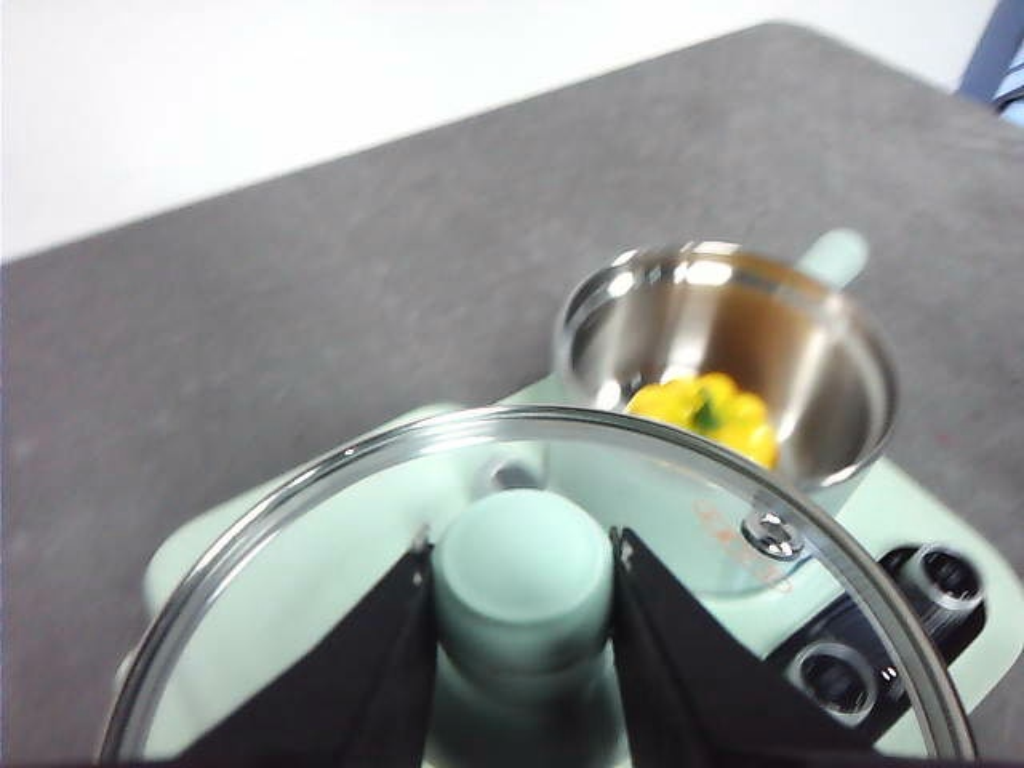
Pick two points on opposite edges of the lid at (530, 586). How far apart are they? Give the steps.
True span ≈ 14.9 cm
Endpoints: (178, 586), (895, 586)
Span in the image = 895 - 178 = 717 px
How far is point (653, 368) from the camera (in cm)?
39.6
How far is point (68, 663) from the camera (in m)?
0.364
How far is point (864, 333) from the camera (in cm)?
34.5
